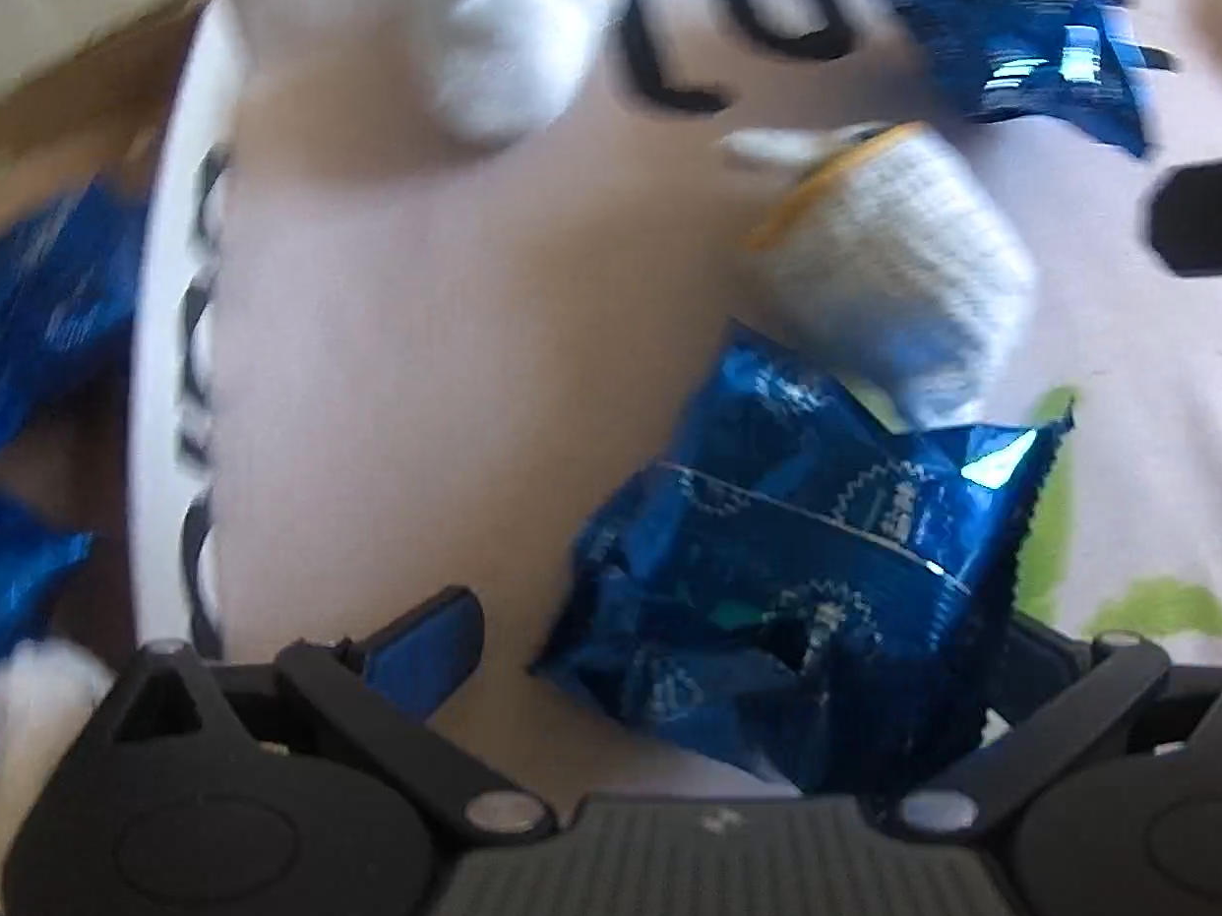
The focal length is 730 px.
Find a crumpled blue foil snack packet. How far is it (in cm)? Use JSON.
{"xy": [801, 583], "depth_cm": 11.2}
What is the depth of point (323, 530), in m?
0.153
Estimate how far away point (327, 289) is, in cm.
17.3
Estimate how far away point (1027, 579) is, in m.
0.164
